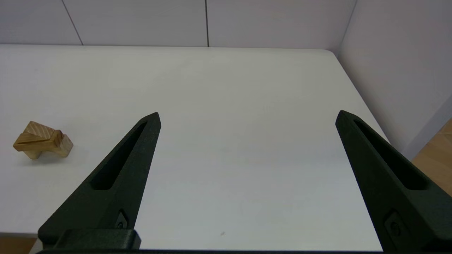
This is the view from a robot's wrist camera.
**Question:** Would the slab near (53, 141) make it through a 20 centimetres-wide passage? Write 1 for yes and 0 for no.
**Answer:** 1

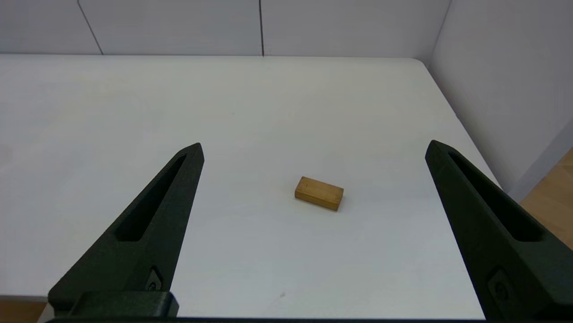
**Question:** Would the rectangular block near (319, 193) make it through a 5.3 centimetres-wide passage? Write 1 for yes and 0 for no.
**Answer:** 1

